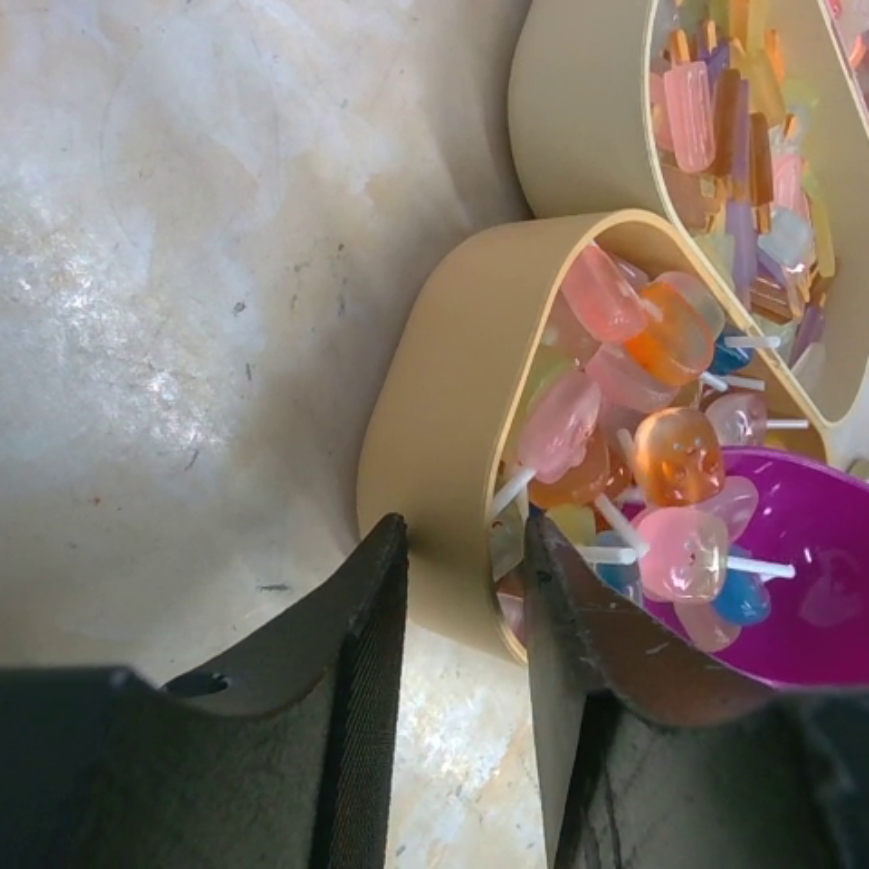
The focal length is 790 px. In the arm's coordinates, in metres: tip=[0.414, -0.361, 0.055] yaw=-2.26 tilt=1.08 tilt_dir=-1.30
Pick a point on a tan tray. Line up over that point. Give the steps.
Tan tray: at (440, 420)
Where the gripper would land: (467, 536)
Gap right in the image ≈ -0.004 m
Gap up in the image ≈ 0.021 m
Image right, in the arm's axes = (cos(yaw), sin(yaw)) = (cos(-2.26), sin(-2.26)) = (-0.636, -0.772)
Image up, in the arm's axes = (-sin(yaw), cos(yaw)) = (0.772, -0.636)
Move = gap right × image right + gap up × image up = -0.004 × (-0.636, -0.772) + 0.021 × (0.772, -0.636) = (0.019, -0.010) m
Goal = tip + move = (0.414, -0.361) + (0.019, -0.010) = (0.433, -0.371) m
Length of the move = √(0.019² + (-0.010)²) = 0.021 m
Lined up before the move (within 0.02 m)? 0.021 ≥ 0.02, so no
